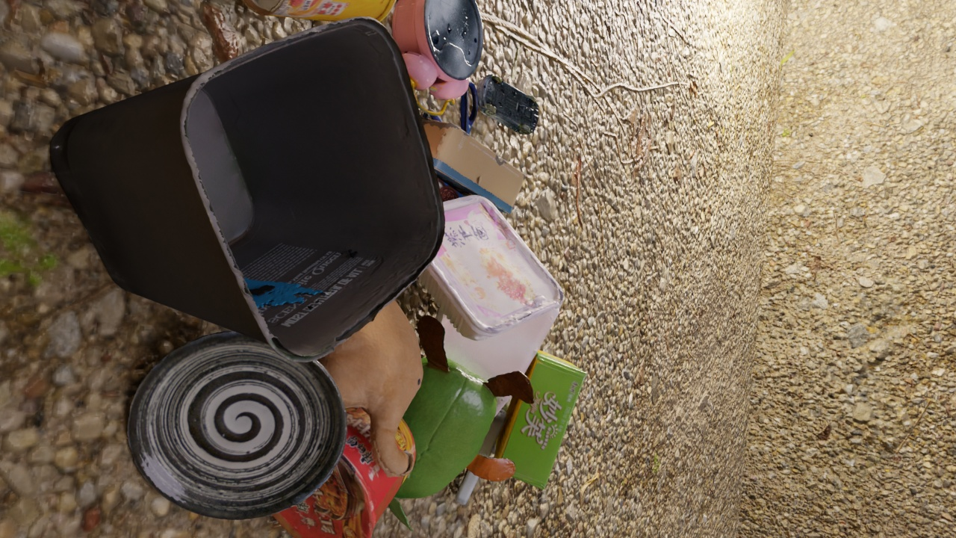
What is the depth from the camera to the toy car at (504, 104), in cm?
97.5
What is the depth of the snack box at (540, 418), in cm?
94.9
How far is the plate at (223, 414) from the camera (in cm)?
59.4
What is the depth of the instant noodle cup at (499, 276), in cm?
76.7
